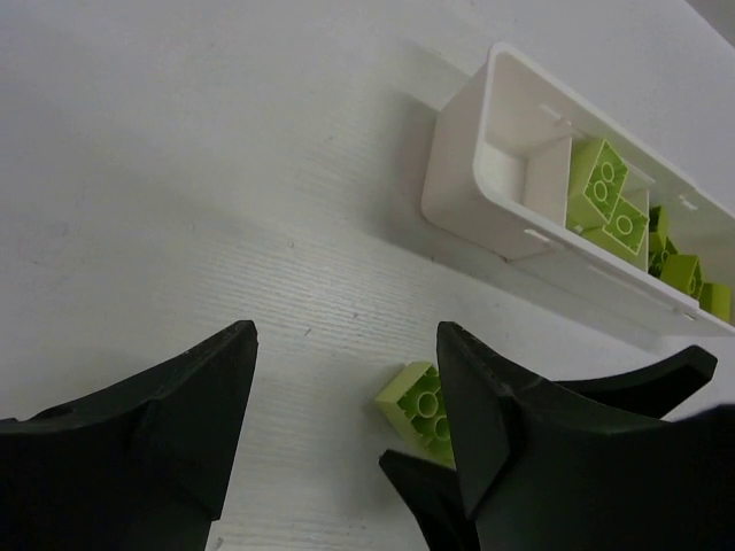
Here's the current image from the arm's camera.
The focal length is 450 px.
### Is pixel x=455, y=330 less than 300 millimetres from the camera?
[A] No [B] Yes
[B] Yes

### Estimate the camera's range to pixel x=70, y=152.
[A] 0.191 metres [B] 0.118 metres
[A] 0.191 metres

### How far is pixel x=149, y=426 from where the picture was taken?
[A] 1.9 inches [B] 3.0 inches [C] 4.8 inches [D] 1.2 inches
[B] 3.0 inches

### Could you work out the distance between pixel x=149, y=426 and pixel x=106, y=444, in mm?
13 millimetres

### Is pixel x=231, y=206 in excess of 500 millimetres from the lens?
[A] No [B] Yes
[A] No

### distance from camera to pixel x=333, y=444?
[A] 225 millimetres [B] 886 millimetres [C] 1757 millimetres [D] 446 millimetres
[A] 225 millimetres

